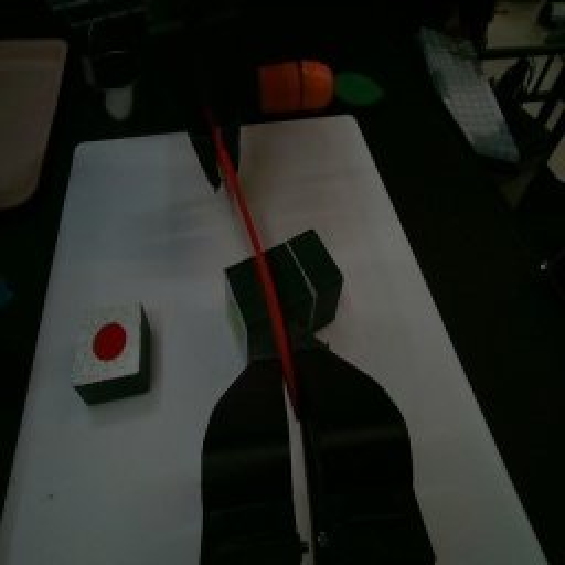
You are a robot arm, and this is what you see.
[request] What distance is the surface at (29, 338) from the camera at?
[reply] roughly 23.5 cm
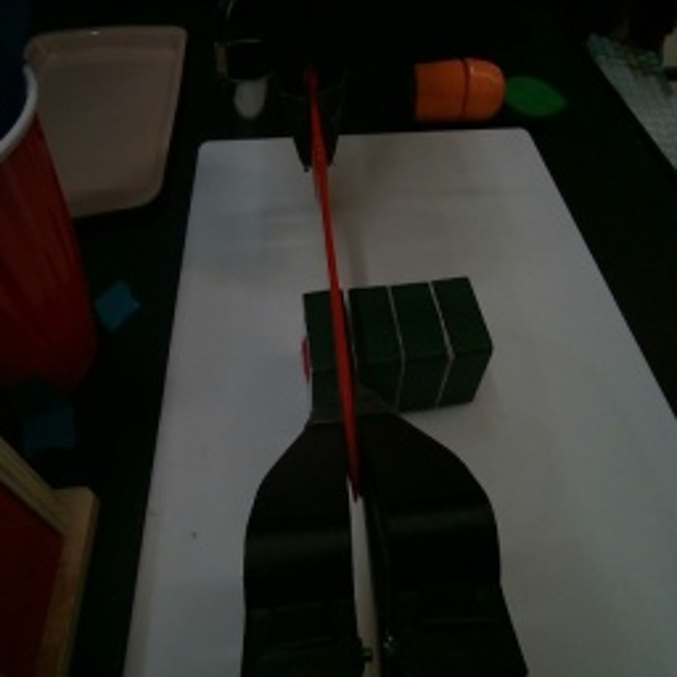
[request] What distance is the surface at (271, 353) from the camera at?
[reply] roughly 22.9 cm
